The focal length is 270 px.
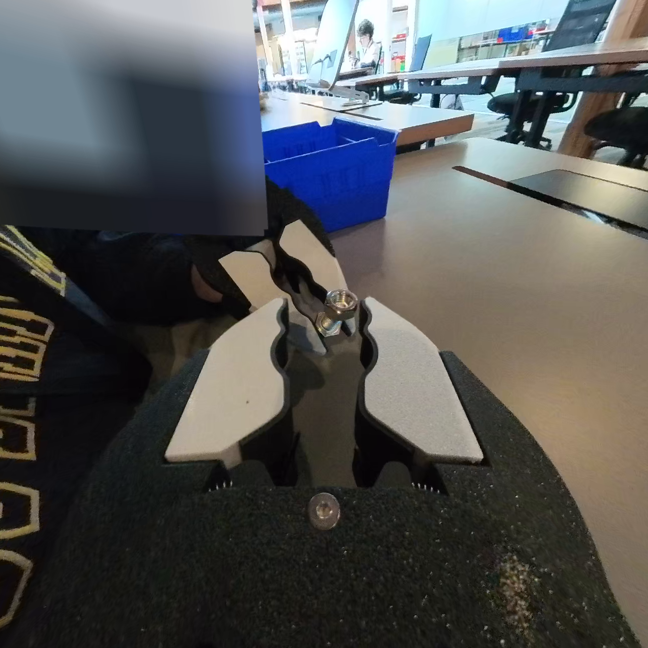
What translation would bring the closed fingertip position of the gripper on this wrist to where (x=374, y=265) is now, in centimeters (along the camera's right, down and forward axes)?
(5.7, -5.5, 16.6)

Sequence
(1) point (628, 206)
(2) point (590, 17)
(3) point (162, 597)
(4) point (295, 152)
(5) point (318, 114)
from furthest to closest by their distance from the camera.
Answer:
1. (2) point (590, 17)
2. (5) point (318, 114)
3. (4) point (295, 152)
4. (1) point (628, 206)
5. (3) point (162, 597)

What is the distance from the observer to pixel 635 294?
227mm

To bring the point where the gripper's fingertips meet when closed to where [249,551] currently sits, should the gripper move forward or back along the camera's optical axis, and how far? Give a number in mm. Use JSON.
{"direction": "back", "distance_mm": 99}

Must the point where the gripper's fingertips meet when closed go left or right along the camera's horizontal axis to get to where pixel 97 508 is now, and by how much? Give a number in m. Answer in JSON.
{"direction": "left", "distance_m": 0.043}

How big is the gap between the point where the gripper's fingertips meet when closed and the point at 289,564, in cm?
11.1

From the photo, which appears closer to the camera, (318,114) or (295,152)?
(295,152)

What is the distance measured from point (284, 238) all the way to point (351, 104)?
1.113 m

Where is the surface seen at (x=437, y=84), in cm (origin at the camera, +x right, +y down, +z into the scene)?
(101.5, -214.9, 243.6)

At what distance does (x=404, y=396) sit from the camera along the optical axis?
0.075 metres

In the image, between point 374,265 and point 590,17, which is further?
point 590,17

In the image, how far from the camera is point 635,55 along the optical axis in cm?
109.7

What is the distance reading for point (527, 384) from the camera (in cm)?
18.2

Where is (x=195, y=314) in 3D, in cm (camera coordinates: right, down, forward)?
(-13.3, -1.0, 28.0)

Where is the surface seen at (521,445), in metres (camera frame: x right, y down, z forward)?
(0.046, 0.028, 0.063)

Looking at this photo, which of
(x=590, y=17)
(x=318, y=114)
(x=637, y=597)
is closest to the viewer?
(x=637, y=597)

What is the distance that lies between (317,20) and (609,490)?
23.081ft

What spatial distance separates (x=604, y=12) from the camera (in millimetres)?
1931

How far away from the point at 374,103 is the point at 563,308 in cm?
107.0

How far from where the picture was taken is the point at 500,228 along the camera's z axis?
0.331 meters

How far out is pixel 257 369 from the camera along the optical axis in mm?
84

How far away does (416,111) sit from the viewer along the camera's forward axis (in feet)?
2.420

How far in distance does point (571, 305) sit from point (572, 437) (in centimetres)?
12.5

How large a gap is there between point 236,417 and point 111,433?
16.0cm

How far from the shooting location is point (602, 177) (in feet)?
1.311

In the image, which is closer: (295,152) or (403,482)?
(403,482)

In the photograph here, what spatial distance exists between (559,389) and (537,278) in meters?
0.127
